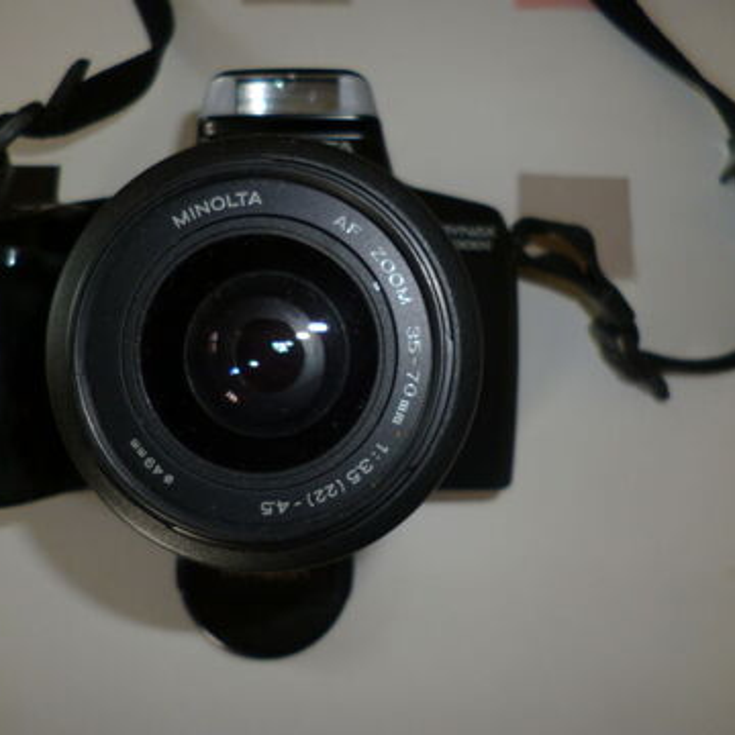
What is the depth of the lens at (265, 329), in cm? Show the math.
Opposite edges: (46, 354), (484, 354)
Physical size ≈ 7.5 cm
Apparent size = 484 - 46 = 438 px
Focal length ≈ 680 px
Distance from the camera = focal length × physical size / apparent size = 680 × 7.5 / 438 = 11.6 cm
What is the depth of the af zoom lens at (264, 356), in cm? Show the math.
Opposite edges: (46, 356), (482, 356)
Physical size ≈ 7.5 cm
Apparent size = 482 - 46 = 436 px
Distance from the camera = focal length × physical size / apparent size = 680 × 7.5 / 436 = 11.7 cm
